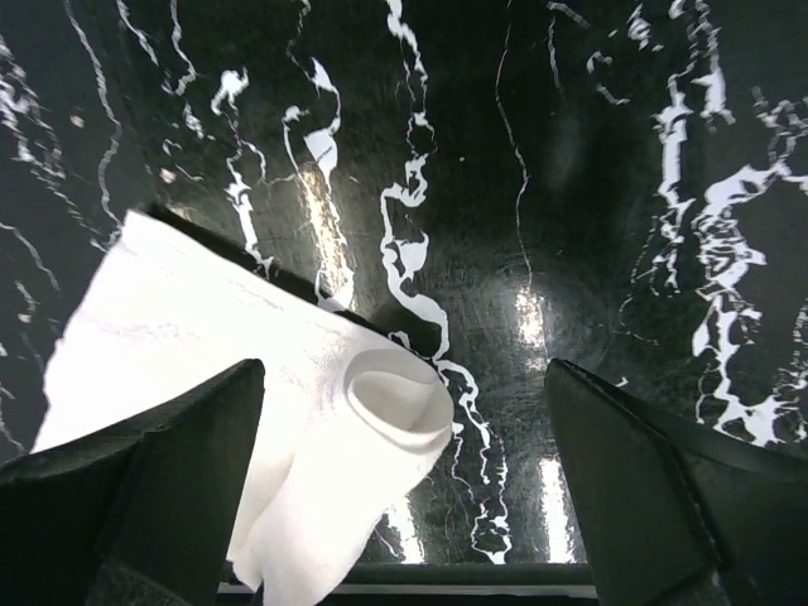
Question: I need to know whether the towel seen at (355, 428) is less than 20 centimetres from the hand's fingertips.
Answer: yes

